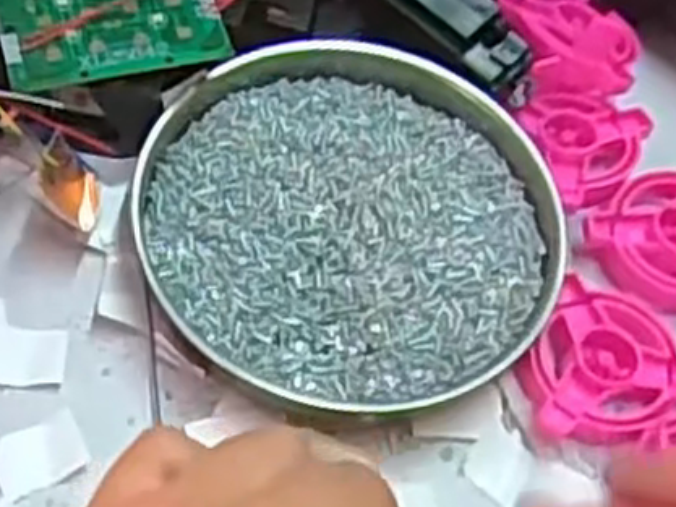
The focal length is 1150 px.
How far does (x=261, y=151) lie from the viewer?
15.50 inches

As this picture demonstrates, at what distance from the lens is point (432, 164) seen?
406 mm

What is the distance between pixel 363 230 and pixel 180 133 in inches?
2.78

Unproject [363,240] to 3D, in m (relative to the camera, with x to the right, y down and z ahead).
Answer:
(0.008, -0.004, 0.387)

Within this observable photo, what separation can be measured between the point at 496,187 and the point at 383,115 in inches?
1.87

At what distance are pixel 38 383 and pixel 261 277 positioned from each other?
8.0 centimetres

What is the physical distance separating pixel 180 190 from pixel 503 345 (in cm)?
11.4

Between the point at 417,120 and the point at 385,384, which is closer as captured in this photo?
the point at 385,384

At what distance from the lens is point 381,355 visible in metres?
0.37

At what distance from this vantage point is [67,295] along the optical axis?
0.37 meters

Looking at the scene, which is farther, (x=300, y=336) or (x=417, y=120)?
(x=417, y=120)

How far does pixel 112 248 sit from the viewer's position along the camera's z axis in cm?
38.0

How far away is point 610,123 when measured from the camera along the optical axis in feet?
1.41

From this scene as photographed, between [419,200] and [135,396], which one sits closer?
[135,396]

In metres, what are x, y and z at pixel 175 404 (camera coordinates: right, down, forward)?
(-0.051, 0.047, 0.359)

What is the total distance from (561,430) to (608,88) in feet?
0.44

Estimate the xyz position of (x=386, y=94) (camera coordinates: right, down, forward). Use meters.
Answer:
(0.016, -0.056, 0.424)

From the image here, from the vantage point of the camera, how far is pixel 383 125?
1.361 ft

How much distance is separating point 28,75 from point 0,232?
5.4 centimetres

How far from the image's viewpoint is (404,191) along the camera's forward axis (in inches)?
15.64

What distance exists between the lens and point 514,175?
0.41 m
